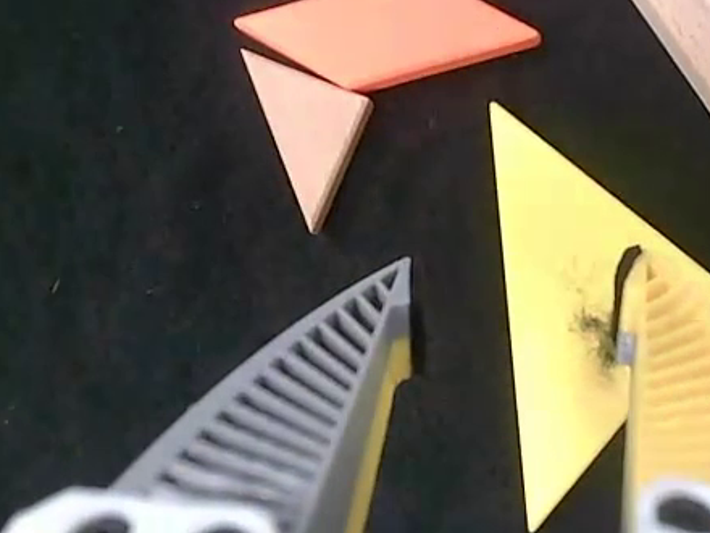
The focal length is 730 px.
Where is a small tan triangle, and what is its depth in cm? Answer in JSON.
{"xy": [315, 121], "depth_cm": 17.6}
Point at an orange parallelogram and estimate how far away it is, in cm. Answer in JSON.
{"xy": [384, 28], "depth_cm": 18.0}
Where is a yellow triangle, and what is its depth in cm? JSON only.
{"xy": [578, 276], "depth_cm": 17.0}
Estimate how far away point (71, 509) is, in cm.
7.2
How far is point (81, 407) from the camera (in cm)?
17.7
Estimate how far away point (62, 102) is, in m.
0.189
